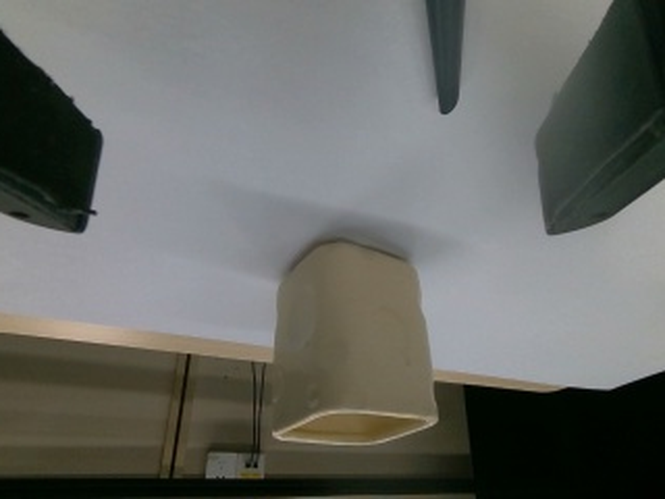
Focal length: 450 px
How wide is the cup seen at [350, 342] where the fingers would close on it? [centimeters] 9.6
